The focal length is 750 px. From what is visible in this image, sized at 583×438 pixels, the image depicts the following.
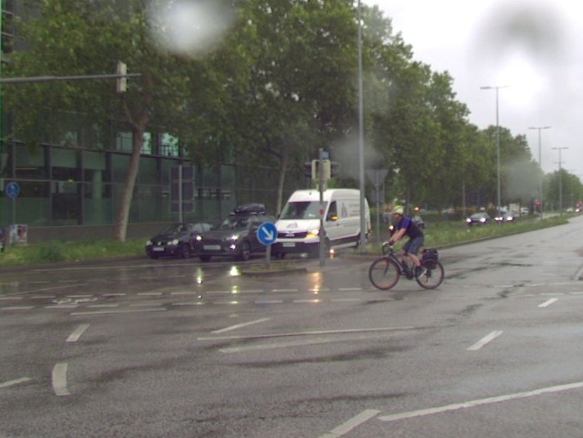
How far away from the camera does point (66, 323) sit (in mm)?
11690

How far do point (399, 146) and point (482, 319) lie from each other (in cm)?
4596

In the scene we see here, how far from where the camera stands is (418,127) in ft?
189

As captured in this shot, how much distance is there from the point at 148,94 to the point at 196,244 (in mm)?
9011

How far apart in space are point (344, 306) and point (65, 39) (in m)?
17.6

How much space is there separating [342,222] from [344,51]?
14.8 metres

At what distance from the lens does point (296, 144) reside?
4142cm

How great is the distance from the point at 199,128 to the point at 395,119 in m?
21.0

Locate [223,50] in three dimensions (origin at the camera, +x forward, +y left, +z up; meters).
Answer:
(29.19, 2.59, 6.37)

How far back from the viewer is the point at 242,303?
13.8 metres

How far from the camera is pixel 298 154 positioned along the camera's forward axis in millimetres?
46662

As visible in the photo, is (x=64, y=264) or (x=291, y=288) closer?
(x=291, y=288)

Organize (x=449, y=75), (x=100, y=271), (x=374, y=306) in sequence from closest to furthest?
(x=374, y=306)
(x=100, y=271)
(x=449, y=75)

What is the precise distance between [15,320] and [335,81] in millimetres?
31430

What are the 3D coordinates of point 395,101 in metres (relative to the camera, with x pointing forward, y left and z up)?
(57.78, -8.18, 8.86)

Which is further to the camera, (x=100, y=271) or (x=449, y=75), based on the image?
(x=449, y=75)

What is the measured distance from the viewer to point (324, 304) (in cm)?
1349

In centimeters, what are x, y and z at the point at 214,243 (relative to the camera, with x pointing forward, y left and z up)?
(2682, 268, -85)

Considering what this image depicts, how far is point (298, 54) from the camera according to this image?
40.3m

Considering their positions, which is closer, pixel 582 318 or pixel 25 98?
pixel 582 318

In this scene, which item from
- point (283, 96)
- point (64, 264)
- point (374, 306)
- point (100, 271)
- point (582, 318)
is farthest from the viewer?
point (283, 96)

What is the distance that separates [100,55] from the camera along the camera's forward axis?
31187mm

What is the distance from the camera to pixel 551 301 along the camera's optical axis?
13345 millimetres
